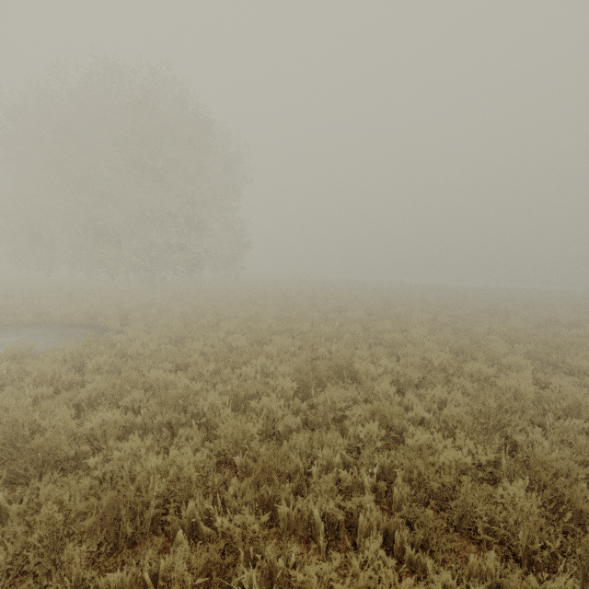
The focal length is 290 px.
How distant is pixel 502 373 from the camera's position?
8008 millimetres

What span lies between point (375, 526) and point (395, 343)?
724 cm

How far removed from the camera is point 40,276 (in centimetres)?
2931

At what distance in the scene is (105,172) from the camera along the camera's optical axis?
23062 millimetres

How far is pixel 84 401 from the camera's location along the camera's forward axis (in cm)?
548

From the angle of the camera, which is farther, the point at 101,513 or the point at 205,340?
the point at 205,340

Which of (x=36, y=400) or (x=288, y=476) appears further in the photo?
(x=36, y=400)

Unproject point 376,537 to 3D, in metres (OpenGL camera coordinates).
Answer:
(0.85, -2.52, -3.05)

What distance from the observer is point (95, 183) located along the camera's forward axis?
21922mm

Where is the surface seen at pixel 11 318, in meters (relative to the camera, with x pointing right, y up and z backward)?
(-11.81, -1.02, -12.29)

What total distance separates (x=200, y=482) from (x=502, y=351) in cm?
995

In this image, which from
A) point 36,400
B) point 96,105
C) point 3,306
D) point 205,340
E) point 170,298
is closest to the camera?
point 36,400

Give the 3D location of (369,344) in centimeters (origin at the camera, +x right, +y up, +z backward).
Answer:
(279, -186, -1095)

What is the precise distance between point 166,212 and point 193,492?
67.2 feet

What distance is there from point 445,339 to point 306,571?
9.29 m

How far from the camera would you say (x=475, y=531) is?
3.42 metres

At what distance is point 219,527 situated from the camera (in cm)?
304

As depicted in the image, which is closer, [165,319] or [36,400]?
[36,400]

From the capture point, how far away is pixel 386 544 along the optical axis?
126 inches

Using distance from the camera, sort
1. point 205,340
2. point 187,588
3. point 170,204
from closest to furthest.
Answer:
1. point 187,588
2. point 205,340
3. point 170,204

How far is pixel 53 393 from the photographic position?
5.83 meters
